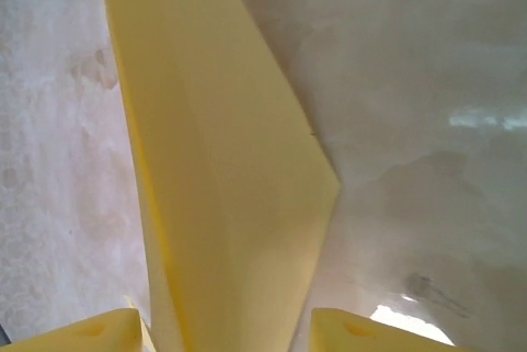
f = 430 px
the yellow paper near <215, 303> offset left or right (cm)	0.2 to the left
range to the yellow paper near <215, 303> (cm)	8.4
